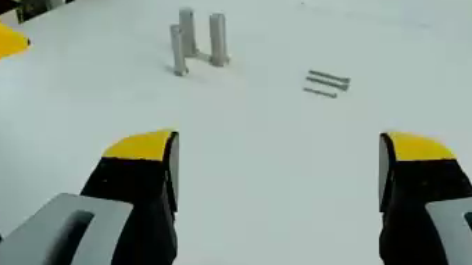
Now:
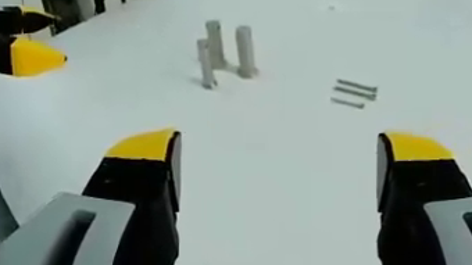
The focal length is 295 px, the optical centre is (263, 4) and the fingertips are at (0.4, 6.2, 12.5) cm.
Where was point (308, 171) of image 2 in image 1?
[285, 158]
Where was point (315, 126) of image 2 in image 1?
[289, 115]
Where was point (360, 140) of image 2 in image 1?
[334, 130]
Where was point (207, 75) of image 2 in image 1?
[179, 63]
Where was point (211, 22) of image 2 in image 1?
[184, 10]
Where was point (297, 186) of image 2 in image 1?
[275, 173]
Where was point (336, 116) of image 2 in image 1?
[309, 105]
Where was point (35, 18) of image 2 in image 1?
out of view
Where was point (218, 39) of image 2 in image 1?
[190, 27]
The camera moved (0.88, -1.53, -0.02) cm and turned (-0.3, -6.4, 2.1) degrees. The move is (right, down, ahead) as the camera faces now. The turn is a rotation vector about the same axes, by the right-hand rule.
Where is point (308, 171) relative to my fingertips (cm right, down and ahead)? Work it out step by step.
Match in image 1: (285, 158)
Lens distortion: too large to triangulate
Estimated depth ≈ 22.0 cm
Right of the camera ≈ 3.8 cm
Down from the camera ≈ 14.2 cm
Offset = (right, down, depth) - fingertips = (3.8, 14.2, 22.0) - (0.4, 6.2, 12.5) = (3.4, 8.0, 9.5) cm
Between the fingers? no
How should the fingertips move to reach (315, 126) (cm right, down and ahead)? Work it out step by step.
Match in image 1: (289, 115)
Lens distortion: too large to triangulate
Estimated depth ≈ 27.3 cm
Right of the camera ≈ 5.2 cm
Down from the camera ≈ 12.2 cm
Offset = (right, down, depth) - fingertips = (5.2, 12.2, 27.3) - (0.4, 6.2, 12.5) = (4.8, 6.0, 14.8) cm
Between the fingers? no
